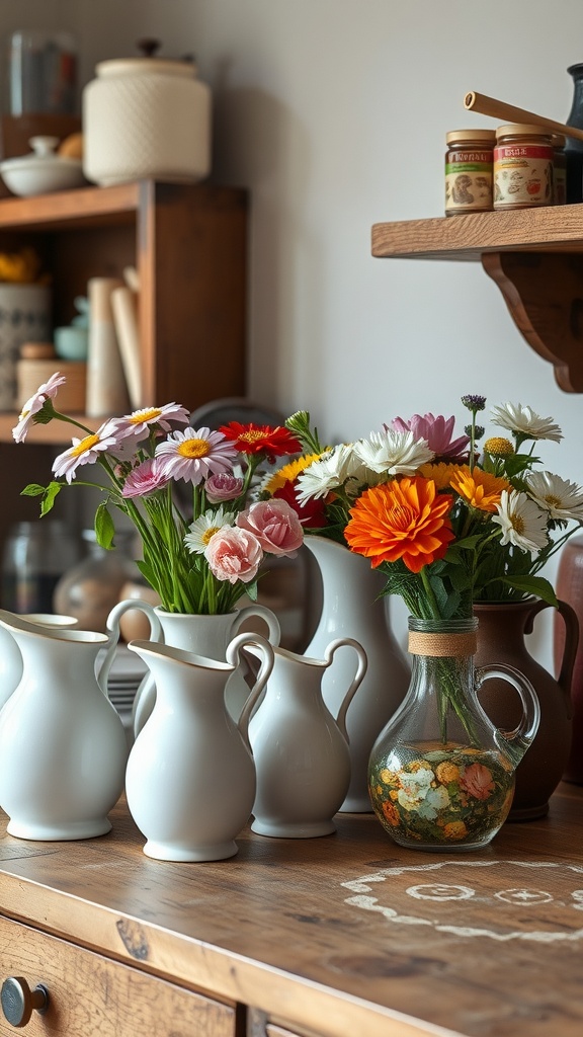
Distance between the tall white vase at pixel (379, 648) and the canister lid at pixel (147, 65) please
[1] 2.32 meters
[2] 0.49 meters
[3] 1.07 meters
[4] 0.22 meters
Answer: 3
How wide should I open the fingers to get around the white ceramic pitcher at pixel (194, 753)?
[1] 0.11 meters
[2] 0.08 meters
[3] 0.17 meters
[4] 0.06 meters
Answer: 1
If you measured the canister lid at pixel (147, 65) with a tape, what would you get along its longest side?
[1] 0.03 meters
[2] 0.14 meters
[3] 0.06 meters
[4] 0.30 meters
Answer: 2
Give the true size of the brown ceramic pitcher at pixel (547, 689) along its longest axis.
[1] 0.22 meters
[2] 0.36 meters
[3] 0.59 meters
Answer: 1
